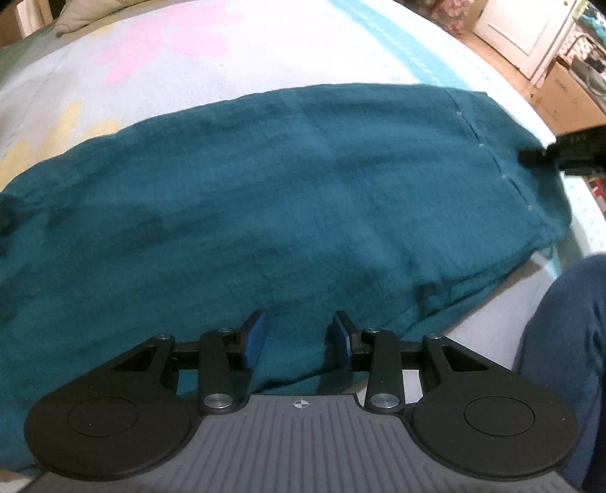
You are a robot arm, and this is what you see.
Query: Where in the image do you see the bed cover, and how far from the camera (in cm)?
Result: (227, 57), 26.0 centimeters
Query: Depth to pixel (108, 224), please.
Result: 15.2 centimeters from the camera.
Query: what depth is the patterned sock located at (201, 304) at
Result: I can't tell, because I don't see any patterned sock.
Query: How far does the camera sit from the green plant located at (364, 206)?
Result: I don't see any green plant in this image.
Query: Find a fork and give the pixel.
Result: I can't answer that: there isn't a fork in the photo.
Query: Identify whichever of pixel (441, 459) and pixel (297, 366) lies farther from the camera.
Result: Pixel (297, 366) is farther.
